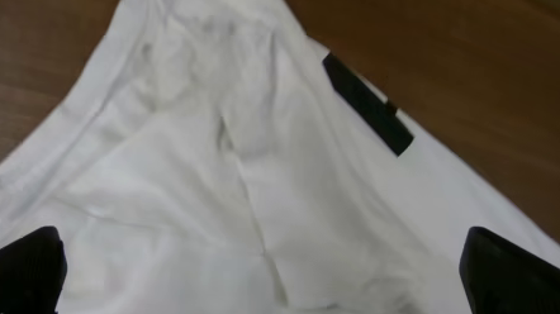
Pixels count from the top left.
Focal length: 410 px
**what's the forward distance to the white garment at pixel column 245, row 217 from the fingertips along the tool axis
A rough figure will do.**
About 5 in.

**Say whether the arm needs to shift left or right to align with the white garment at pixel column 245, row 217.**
Left, as far as I can tell.

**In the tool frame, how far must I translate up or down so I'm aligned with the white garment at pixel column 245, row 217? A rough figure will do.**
Shift 4 in down.

